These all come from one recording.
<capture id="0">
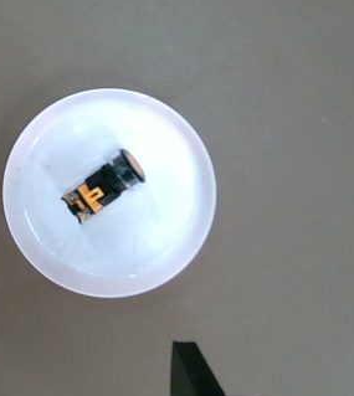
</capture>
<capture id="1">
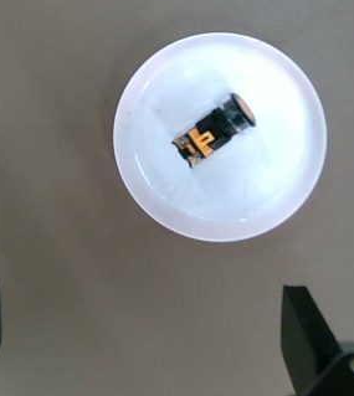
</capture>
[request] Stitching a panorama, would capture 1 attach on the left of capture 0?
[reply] yes
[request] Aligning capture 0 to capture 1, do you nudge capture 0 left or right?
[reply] right
